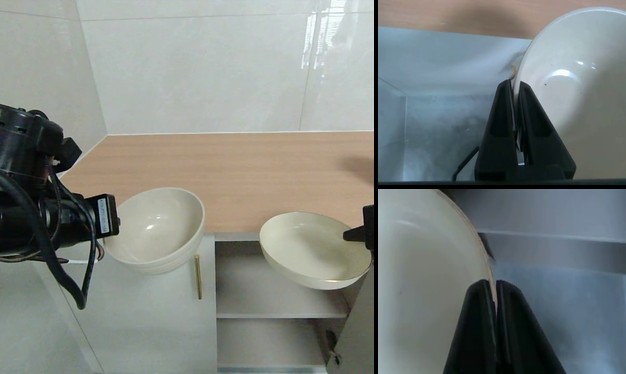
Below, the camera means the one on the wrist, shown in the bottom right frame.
(1) how far the spot at pixel 547,191 from the spot at pixel 621,360
Give it in inches. A rough figure will do.
Solution: 24 inches
(2) In this photo, does the spot at pixel 556,322 lie less than 75 inches from the point the shot was taken from?
Solution: Yes
(3) does the camera sit more than 30 inches from the spot at pixel 564,291
Solution: Yes
(4) Between the spot at pixel 624,283 and the spot at pixel 547,191, which is at greater depth?
Solution: The spot at pixel 624,283
(5) Tell me the distance from the viewpoint to the spot at pixel 563,315. Give it in inches. A rough figure will do.
Solution: 38 inches
(6) Depth of the spot at pixel 621,360 from the viewer, in inches? A rough figure will do.
Solution: 36 inches
(7) I need the actual distance from the spot at pixel 564,291 to the spot at pixel 563,315, not the on-screen one. Give it in inches. A rough figure will do.
Solution: 3 inches
(8) What's the depth to the spot at pixel 566,342, in inches? A rough figure will do.
Solution: 38 inches
